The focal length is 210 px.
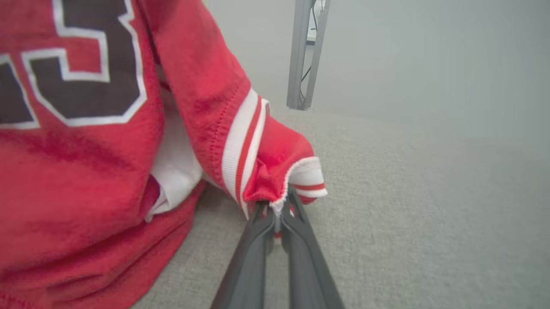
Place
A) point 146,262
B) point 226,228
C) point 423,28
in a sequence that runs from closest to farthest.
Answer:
point 146,262
point 226,228
point 423,28

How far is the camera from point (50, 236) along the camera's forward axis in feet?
0.22

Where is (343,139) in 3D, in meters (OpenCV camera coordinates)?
(0.082, -0.019, 0.250)

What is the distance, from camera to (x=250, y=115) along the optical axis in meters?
0.10

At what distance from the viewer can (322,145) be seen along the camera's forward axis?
0.767 ft

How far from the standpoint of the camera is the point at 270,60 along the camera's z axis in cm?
53.6

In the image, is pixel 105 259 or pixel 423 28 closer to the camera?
pixel 105 259

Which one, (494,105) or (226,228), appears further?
(494,105)

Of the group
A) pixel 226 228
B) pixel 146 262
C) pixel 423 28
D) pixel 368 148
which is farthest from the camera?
pixel 423 28

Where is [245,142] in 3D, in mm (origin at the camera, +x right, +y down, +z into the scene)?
(-12, -6, 95)

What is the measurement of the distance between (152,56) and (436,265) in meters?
0.19

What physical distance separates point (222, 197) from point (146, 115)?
0.293ft

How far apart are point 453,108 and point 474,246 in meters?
0.53

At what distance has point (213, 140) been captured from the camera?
0.300 ft

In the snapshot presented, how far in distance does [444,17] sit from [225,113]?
22.11 inches

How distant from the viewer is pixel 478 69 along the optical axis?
0.46 m

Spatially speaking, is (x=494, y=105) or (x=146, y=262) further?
(x=494, y=105)

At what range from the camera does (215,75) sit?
8.7cm

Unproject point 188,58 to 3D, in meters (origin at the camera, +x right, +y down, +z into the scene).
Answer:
(-0.032, -0.037, 0.080)

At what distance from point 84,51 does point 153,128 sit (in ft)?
0.11

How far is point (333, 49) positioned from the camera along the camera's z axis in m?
0.50

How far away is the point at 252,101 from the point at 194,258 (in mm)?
94

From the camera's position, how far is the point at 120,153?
7.7cm
